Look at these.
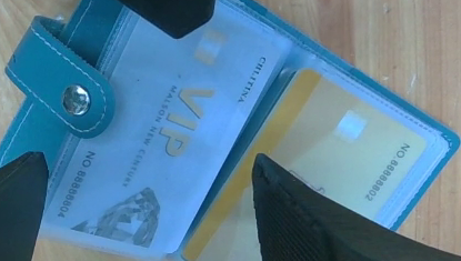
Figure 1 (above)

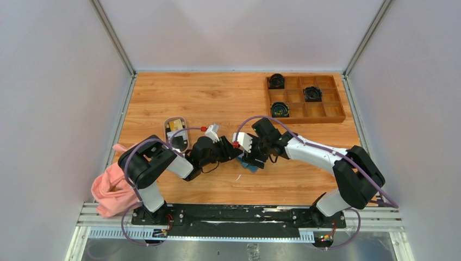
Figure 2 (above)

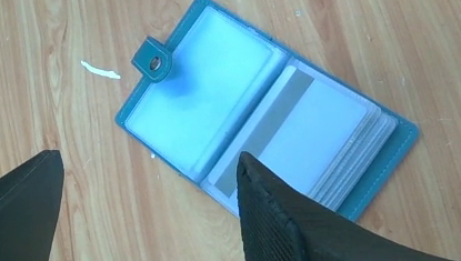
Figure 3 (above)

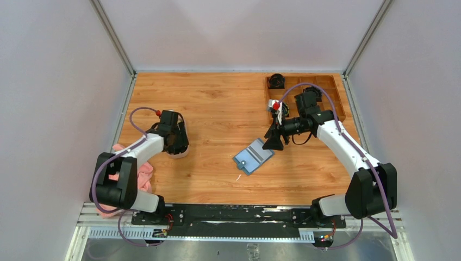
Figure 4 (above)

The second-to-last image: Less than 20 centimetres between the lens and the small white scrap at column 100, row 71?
no

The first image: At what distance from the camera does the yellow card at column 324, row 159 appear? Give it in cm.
18.0 centimetres

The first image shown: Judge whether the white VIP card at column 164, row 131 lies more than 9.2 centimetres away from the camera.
yes

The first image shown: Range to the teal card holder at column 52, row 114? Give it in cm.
15.1 centimetres

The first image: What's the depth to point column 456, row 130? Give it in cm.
21.4 centimetres

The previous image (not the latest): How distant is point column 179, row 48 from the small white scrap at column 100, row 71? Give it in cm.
6.5 centimetres

